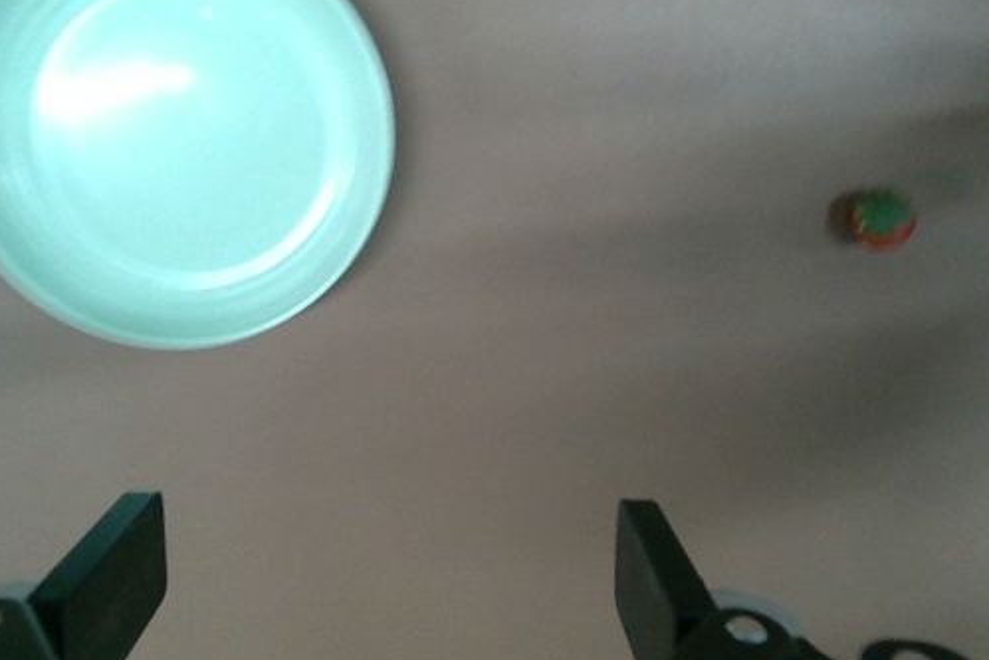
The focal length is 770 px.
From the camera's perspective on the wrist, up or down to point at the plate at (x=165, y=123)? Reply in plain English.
To point right at the plate at (x=165, y=123), the image-frame shift for the gripper is up.
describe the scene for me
A pale turquoise plate sits at the top left of a plain greyish-brown surface, partly cut off by the frame. A small red and green object lies off to the right. Two dark gripper fingers show at the bottom, open with nothing between them.
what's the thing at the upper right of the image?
small red object with green top
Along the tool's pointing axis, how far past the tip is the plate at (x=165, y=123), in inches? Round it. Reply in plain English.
Projected onto the approach axis, the distance from the fingertips to the plate at (x=165, y=123) comes to 8 in.
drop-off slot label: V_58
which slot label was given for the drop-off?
The drop-off slot label is V_58.
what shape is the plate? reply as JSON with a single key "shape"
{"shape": "round"}
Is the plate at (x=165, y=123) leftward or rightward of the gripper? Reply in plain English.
Aligning the TCP with the plate at (x=165, y=123) requires a shift to the left.
